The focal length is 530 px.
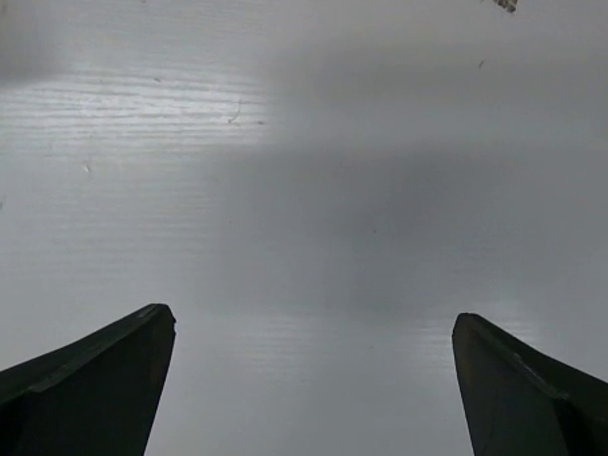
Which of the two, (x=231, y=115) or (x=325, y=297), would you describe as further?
(x=325, y=297)

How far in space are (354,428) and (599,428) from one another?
10.81 inches

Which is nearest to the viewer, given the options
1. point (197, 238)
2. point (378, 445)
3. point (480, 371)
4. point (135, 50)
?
point (480, 371)

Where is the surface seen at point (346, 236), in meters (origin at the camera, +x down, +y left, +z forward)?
(0.005, -0.024, 0.294)

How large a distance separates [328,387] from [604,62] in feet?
0.79

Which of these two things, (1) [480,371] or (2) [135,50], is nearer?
(1) [480,371]

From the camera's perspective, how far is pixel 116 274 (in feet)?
0.96

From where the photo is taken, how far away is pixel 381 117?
281 millimetres

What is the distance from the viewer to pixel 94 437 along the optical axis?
10.4 centimetres

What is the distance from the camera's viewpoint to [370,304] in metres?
0.30

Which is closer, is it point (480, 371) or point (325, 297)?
point (480, 371)

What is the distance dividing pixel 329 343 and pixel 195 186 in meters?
0.12

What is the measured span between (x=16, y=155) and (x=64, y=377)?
8.69 inches

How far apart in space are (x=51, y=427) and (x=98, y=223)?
0.21 m

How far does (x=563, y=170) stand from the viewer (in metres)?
0.29

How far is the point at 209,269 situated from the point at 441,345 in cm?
14.5

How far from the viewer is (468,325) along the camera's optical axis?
13.2cm

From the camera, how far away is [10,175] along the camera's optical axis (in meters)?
0.28

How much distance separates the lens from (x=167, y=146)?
280mm

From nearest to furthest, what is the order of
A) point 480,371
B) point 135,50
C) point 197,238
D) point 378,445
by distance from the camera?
1. point 480,371
2. point 135,50
3. point 197,238
4. point 378,445

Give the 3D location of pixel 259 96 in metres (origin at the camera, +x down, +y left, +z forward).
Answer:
(-0.067, 0.022, 0.276)

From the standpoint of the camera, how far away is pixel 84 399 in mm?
101

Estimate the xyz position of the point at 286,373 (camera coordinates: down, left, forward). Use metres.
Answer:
(0.087, 0.010, 0.311)
